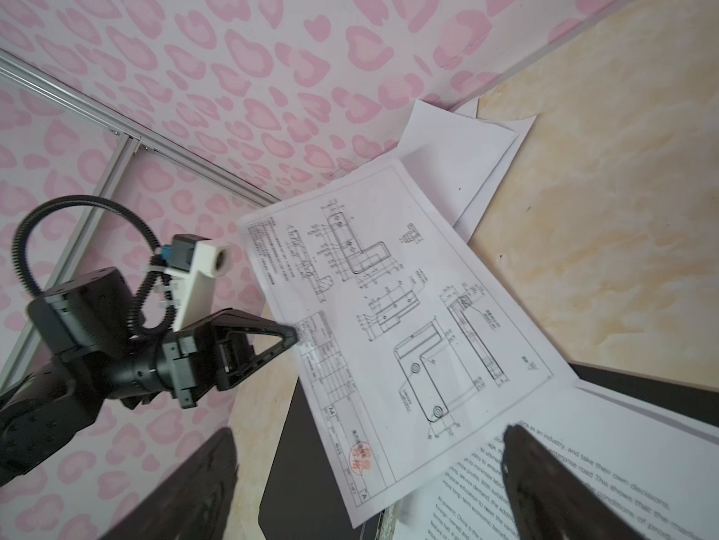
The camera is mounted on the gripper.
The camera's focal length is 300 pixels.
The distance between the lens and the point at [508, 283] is 10.3 inches.
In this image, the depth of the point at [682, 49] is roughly 8.3 inches.
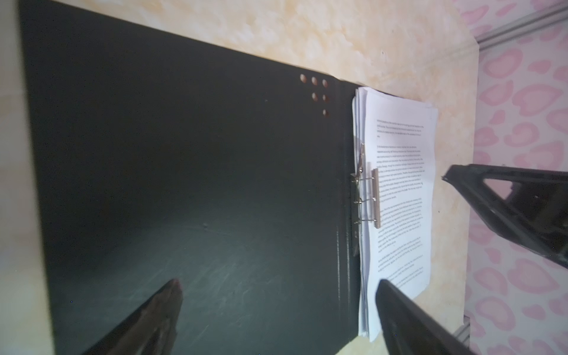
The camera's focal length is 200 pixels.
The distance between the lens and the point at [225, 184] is 6.3 inches.
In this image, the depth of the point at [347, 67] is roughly 9.6 inches.
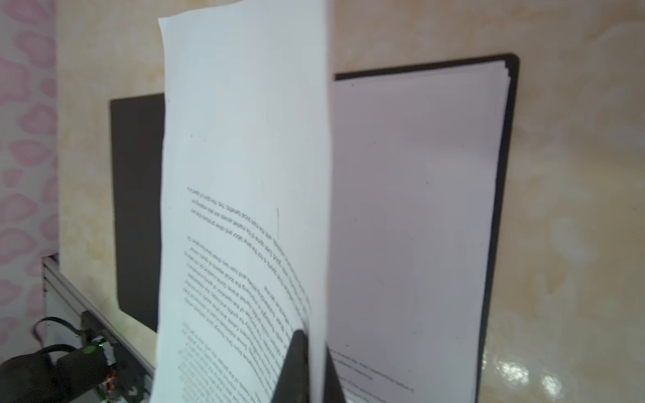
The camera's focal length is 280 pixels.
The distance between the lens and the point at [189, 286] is 6.8 inches.
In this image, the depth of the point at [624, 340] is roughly 6.3 inches.
